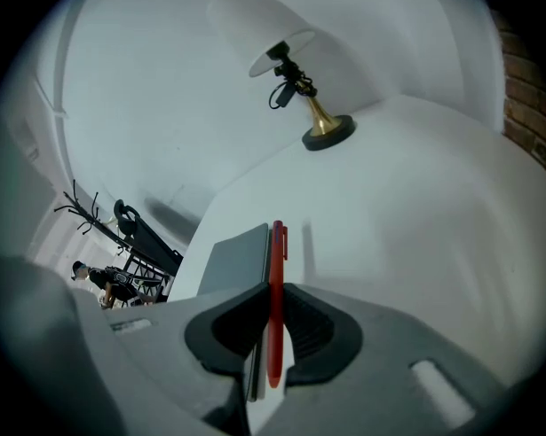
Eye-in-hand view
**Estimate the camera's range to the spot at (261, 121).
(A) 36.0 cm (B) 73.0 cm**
(A)

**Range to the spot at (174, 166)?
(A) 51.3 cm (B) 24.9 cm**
(A)

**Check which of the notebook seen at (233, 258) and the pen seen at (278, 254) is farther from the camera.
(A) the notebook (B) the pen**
(A)

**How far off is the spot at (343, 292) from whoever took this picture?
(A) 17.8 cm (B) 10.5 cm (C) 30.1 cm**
(B)

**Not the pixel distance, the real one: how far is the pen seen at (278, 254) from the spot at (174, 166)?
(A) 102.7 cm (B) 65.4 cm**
(B)

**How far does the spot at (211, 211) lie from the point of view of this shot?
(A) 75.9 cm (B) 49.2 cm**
(B)

